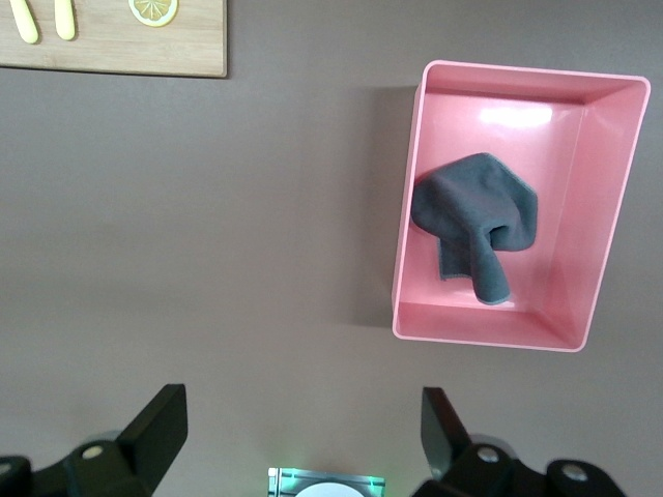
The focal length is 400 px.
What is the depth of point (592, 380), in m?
0.61
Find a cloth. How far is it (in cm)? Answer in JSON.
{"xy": [477, 222], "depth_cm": 47.9}
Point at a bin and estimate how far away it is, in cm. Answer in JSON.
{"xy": [612, 220], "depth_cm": 45.5}
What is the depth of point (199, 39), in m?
0.50
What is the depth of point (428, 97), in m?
0.52
